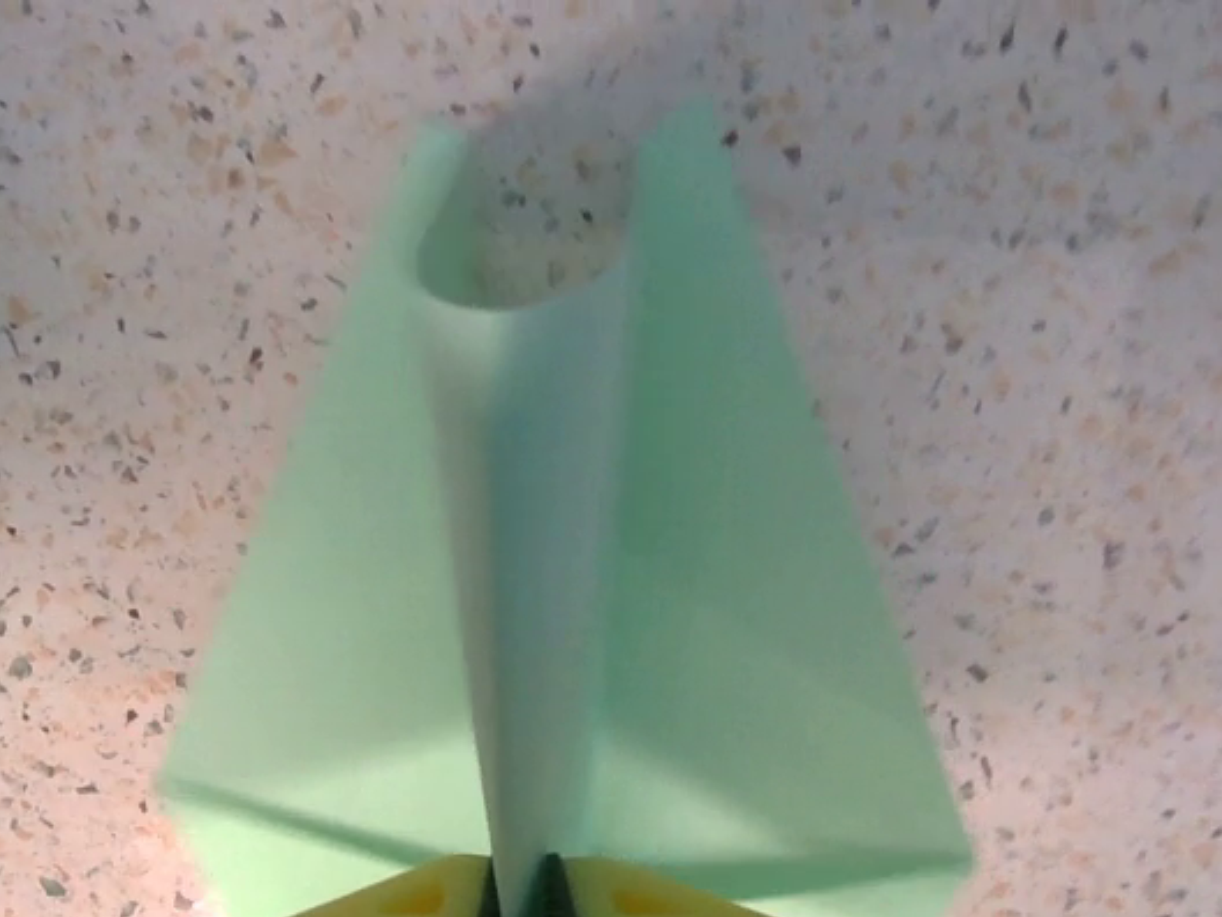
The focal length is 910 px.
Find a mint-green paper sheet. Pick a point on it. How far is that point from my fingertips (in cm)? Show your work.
Where the fingertips would meet: pixel (526, 901), depth ≈ 9.3 cm
Mint-green paper sheet: pixel (558, 603), depth ≈ 12.8 cm
Ahead = object depth - fingertip depth = 12.8 - 9.3 = 3.5 cm
Right of the fingertips ≈ 0.5 cm
Down from the fingertips ≈ -2.9 cm
Total distance = √(ahead² + right² + down²) = √(3.5² + 0.5² + (-2.9)²) = 4.6 cm
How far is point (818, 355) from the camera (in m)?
0.121
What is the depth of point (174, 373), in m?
0.130
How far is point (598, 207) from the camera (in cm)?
12.2
